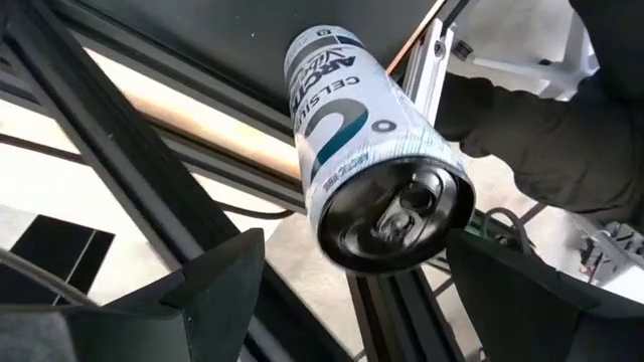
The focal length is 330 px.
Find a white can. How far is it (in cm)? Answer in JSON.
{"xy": [367, 171], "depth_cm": 9.6}
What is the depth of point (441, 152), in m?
0.102
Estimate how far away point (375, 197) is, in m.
0.103
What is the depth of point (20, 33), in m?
0.129
